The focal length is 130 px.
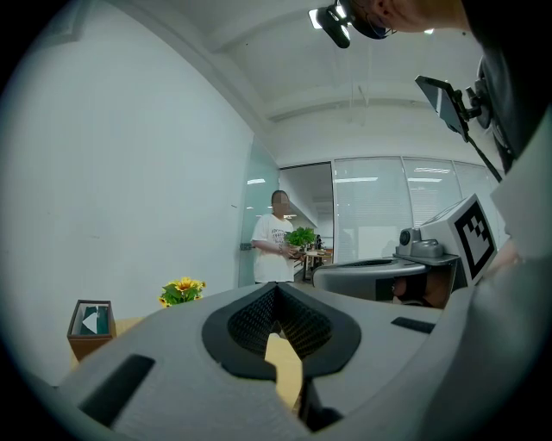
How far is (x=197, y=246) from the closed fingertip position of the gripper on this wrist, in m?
1.02

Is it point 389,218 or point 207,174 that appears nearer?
point 207,174

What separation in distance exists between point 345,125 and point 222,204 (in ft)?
7.88

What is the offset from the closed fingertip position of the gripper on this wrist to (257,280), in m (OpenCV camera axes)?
(-0.180, 0.518, 1.018)

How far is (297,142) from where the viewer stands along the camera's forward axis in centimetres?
215.0

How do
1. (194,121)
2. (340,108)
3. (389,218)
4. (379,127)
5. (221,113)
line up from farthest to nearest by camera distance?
(340,108)
(379,127)
(389,218)
(221,113)
(194,121)

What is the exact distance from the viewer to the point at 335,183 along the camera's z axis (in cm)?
179.8

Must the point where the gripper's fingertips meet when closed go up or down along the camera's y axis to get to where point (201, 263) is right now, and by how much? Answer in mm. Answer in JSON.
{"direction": "down", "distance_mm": 303}

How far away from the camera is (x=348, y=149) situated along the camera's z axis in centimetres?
179.3

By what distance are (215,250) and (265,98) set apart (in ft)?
8.69

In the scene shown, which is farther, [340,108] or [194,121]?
[340,108]

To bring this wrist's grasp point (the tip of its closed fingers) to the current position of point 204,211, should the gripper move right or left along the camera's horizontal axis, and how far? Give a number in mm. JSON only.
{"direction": "left", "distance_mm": 587}

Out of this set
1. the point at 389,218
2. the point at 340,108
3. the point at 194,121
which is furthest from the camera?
the point at 340,108

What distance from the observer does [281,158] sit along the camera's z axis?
2.21 metres

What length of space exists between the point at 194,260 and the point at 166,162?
731 mm

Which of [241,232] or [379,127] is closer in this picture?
[241,232]

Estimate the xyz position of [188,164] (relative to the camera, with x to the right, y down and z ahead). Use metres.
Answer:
(-0.652, -0.409, 0.820)

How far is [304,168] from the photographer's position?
2.13 metres

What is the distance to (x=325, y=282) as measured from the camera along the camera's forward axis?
0.11 metres

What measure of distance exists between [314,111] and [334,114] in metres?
0.41

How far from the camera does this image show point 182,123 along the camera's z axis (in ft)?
2.34

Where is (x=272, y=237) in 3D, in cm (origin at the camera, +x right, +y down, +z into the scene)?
(-3.7, 17.4, 120.4)

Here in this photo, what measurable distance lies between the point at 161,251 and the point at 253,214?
1010 millimetres

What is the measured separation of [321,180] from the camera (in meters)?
2.16

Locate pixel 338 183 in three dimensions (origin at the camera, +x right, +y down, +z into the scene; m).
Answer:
(0.927, -0.520, 1.785)

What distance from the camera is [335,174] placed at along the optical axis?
1.82 metres

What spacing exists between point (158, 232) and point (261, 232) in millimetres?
808
